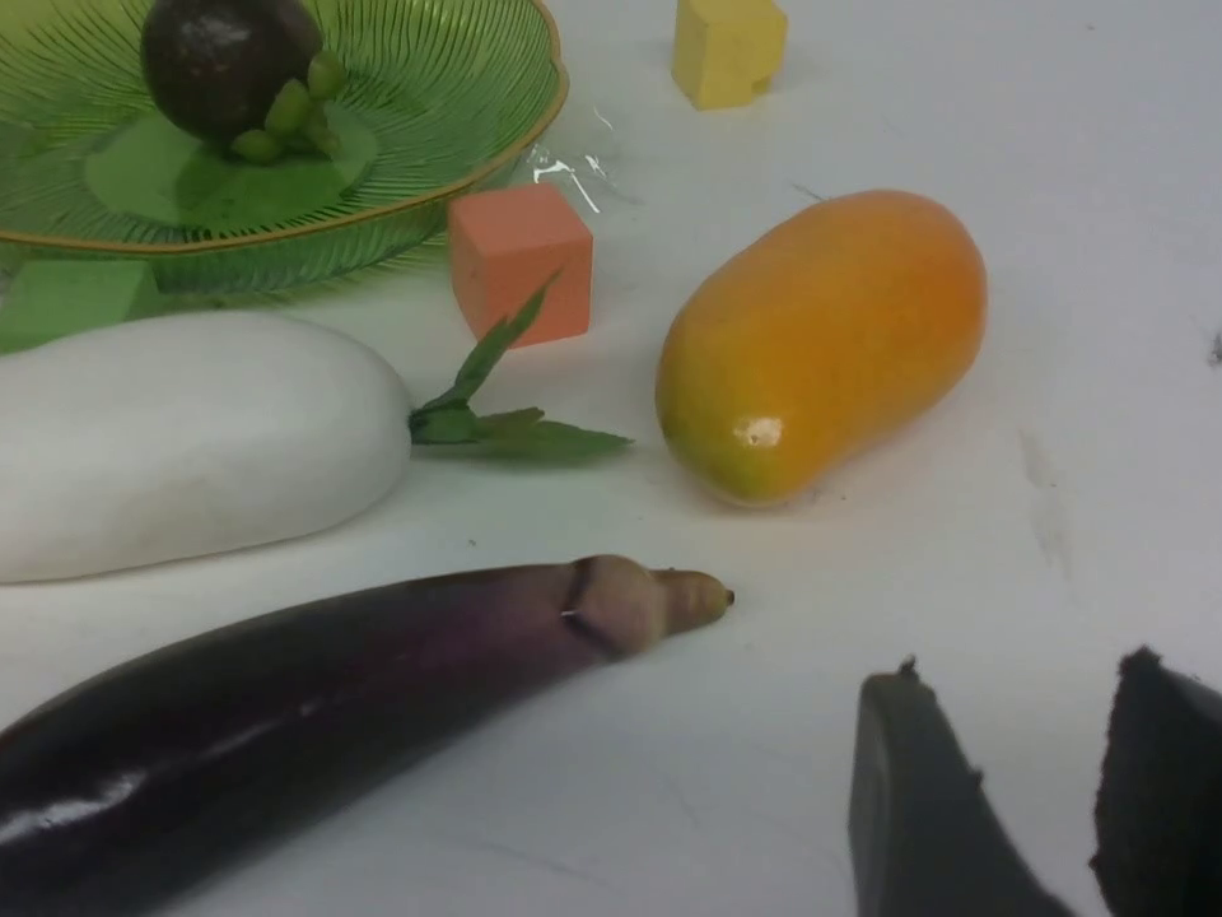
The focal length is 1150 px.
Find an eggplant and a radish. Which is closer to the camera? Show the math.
Eggplant: at (187, 759), depth ~ 19.7 cm
Radish: at (176, 437), depth ~ 25.8 cm
Compare the depths: 19.7 < 25.8
Answer: eggplant
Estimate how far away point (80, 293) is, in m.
0.312
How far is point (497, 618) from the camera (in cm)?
23.6
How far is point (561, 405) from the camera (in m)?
0.335
